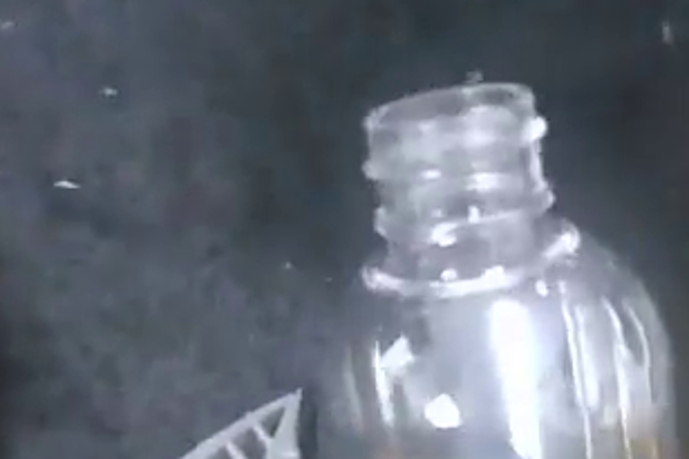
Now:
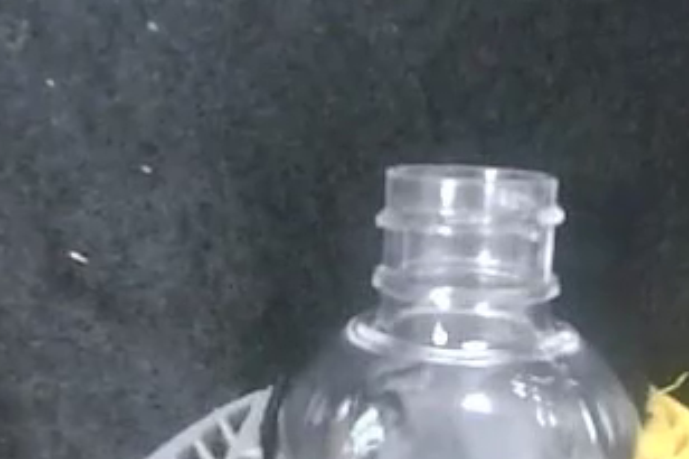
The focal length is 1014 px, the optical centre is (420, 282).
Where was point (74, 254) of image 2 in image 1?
[66, 182]
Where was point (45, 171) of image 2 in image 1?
[24, 109]
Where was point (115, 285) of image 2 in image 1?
[110, 205]
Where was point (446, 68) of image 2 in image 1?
out of view
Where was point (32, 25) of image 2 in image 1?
out of view
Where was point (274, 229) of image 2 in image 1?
[241, 127]
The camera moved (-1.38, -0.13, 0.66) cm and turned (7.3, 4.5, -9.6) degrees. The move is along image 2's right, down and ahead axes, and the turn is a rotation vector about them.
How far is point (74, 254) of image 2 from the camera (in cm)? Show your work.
Match in image 1: (66, 182)
Lens distortion: small
Corrected for the turn = (66, 182) rotated by (-7.3, -4.5, 9.6) degrees = (-11, 244)
Shift in x = -11 - 74 = -85 px
Pixels from centre = -11 - 420 = -431 px
Depth = (focal length * move right - pixels from centre * move ahead) / shift = (1014 * (-1.38) - (-431) * 0.66) / (-85) = (-1399.32 - (-284.46)) / (-85) = -1114.86 / (-85) = 13.1 cm
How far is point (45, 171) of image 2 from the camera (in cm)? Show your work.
Match in image 1: (24, 109)
Lens distortion: small
Corrected for the turn = (24, 109) rotated by (-7.3, -4.5, 9.6) degrees = (-38, 165)
Shift in x = -38 - 45 = -83 px
Pixels from centre = -38 - 420 = -458 px
Depth = (focal length * move right - pixels from centre * move ahead) / shift = (1014 * (-1.38) - (-458) * 0.66) / (-83) = (-1399.32 - (-302.28)) / (-83) = -1097.04 / (-83) = 13.2 cm
